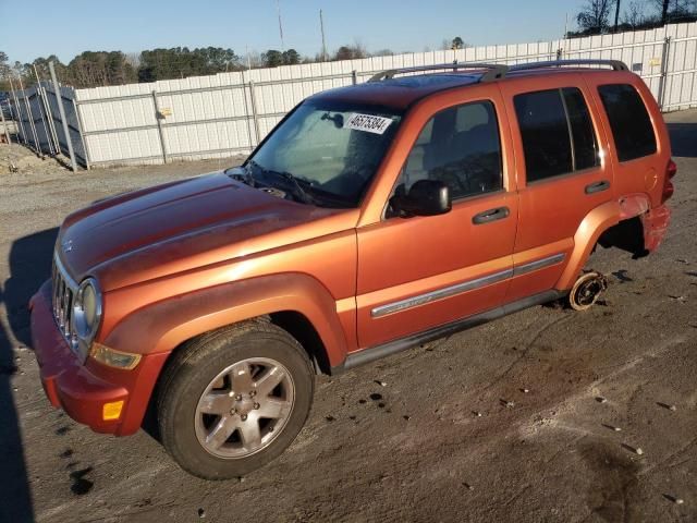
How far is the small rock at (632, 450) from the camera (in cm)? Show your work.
Opposite edges: (621, 446), (643, 452)
Actual span ≈ 12.8 cm
Span in the image = √((643 - 621)² + (452 - 446)²) = 23 px
Focal length ≈ 550 px
Depth = focal length × actual span / span in the image = 550 × 12.8 / 23 = 306.1 cm
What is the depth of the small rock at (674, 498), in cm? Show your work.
Opposite edges: (662, 495), (684, 502)
Actual span ≈ 10.8 cm
Span in the image = √((684 - 662)² + (502 - 495)²) = 23 px
Depth = focal length × actual span / span in the image = 550 × 10.8 / 23 = 258.3 cm
